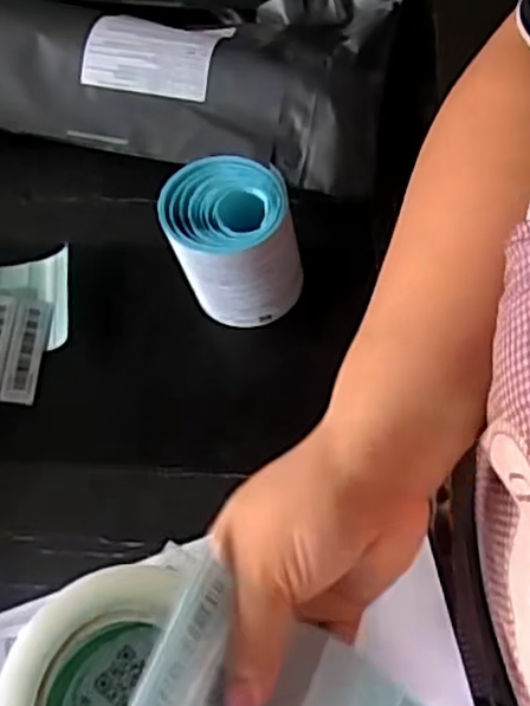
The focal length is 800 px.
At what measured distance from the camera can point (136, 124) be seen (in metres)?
0.611

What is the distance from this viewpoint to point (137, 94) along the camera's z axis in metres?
0.607

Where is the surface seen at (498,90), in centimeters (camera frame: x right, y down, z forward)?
(10.9, -12.3, 35.3)

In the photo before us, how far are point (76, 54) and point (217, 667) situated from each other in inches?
18.18

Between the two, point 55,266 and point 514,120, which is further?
point 55,266

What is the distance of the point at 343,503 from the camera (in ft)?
1.109

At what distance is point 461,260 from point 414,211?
4.2 centimetres

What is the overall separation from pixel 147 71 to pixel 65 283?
0.172 m

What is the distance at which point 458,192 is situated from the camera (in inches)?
13.66

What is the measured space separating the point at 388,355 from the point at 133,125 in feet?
1.185

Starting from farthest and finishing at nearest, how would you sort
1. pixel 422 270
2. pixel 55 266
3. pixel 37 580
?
1. pixel 55 266
2. pixel 37 580
3. pixel 422 270

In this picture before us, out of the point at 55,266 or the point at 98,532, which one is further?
the point at 55,266

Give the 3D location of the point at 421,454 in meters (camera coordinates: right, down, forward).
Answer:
(0.068, 0.042, 0.350)

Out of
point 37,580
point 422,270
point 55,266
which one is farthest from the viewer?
point 55,266

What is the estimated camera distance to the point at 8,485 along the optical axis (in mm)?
532

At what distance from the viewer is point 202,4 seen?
0.659 metres

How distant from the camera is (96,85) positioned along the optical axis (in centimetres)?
61.4

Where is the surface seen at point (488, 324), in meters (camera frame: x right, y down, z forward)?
(0.097, -0.013, 0.342)

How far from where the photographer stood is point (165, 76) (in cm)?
59.7

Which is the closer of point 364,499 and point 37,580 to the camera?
point 364,499

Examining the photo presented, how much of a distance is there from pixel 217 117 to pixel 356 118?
0.107 m

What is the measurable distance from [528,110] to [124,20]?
39.3cm

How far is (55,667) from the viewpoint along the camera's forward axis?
1.496 feet
